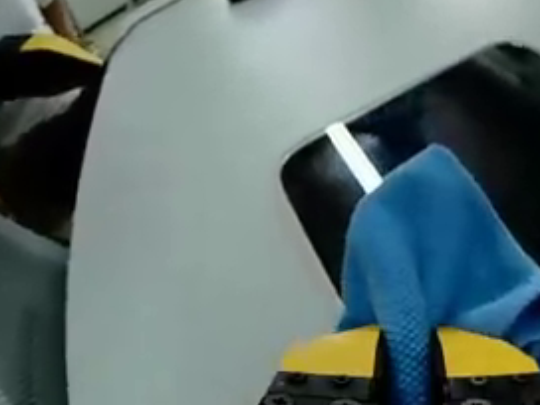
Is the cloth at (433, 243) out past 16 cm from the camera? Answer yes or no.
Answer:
No
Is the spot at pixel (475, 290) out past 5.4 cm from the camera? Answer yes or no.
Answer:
Yes
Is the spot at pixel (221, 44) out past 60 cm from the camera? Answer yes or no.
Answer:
No
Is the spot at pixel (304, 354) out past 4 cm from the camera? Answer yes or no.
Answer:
Yes
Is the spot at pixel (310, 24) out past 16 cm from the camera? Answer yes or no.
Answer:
Yes
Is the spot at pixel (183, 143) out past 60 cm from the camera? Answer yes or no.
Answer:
No
